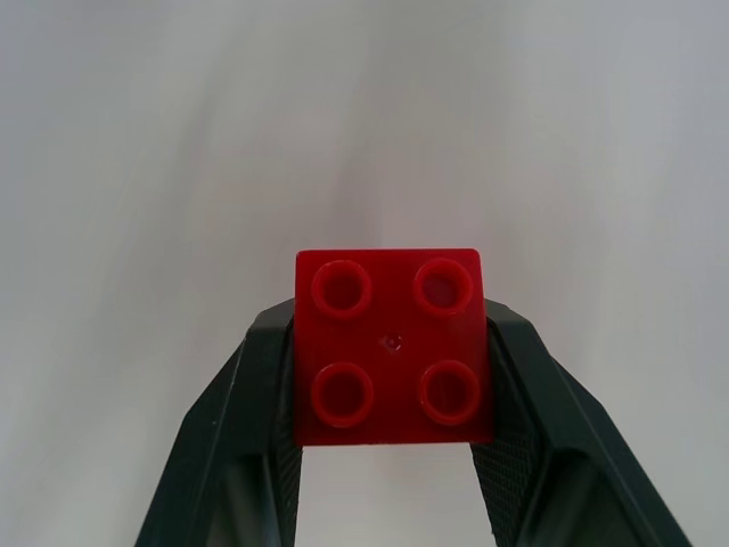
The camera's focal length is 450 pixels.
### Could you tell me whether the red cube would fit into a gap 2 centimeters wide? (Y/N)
N.

